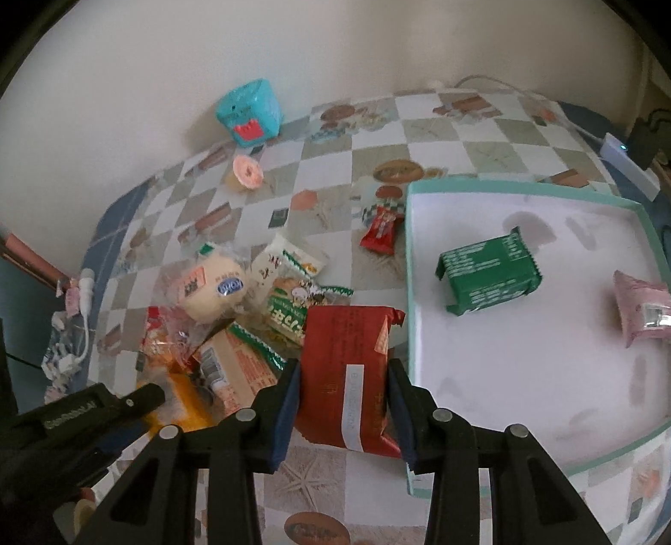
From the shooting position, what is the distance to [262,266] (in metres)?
0.225

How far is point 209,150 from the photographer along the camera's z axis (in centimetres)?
41.9

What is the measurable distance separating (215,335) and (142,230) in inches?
13.18

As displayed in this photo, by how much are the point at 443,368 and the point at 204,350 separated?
17.7 cm

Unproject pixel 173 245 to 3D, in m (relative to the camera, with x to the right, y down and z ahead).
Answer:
(-0.225, -0.042, 0.316)

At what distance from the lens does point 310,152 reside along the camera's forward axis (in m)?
0.314

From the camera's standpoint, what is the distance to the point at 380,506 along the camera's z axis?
0.413 feet

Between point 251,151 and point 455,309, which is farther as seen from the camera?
point 251,151

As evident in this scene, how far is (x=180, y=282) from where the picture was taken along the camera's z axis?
18.2cm

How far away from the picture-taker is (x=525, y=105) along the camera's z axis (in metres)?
0.263

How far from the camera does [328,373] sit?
10.9 cm

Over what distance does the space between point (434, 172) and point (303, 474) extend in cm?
29.7

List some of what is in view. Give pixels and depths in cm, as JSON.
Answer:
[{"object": "dark red snack pack", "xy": [344, 371], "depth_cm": 10.9}]

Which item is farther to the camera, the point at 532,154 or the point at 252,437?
the point at 532,154

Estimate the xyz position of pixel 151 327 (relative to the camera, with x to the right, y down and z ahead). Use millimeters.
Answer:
(-177, 48, 204)

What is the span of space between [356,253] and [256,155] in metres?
0.245

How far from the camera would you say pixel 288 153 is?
12.92 inches

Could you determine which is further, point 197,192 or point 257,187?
point 197,192
